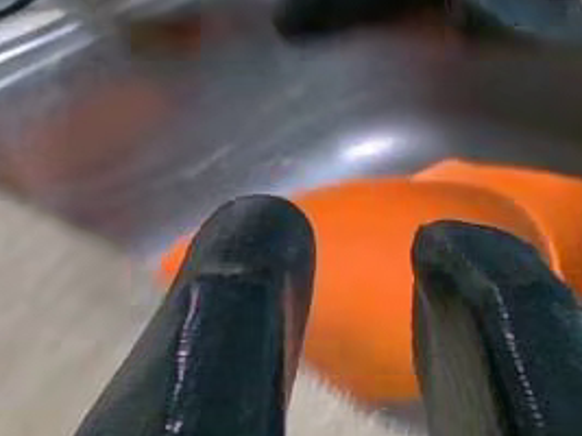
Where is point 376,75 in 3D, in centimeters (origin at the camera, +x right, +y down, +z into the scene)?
(6.2, -10.5, 65.3)

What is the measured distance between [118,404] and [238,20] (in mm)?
504

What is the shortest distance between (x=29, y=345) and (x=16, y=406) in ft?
0.073

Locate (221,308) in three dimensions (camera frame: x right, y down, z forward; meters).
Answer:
(-0.006, 0.008, 0.074)

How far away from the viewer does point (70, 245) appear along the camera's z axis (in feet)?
0.920

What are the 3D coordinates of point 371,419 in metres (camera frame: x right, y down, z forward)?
(0.018, 0.047, 0.207)

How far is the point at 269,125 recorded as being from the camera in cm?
60.4

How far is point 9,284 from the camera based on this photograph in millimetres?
268

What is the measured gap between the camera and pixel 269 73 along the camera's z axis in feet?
1.937

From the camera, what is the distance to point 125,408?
0.067 metres

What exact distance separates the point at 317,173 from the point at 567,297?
497 millimetres

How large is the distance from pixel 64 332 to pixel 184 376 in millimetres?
191

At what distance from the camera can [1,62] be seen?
0.432 metres

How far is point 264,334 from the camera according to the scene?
7.2 cm

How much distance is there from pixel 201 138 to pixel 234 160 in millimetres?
30

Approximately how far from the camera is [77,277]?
26.7 cm

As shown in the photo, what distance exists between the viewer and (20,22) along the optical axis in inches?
19.19
